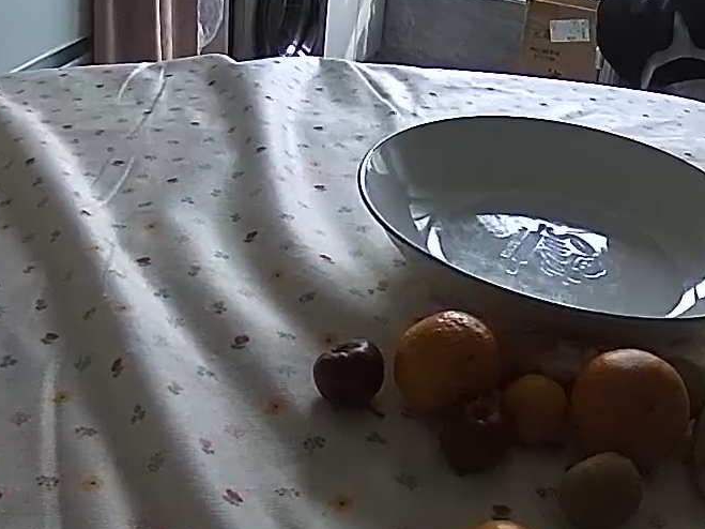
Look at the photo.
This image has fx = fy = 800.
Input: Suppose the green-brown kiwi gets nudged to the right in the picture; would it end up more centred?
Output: no
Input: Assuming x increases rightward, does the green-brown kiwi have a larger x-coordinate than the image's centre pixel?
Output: yes
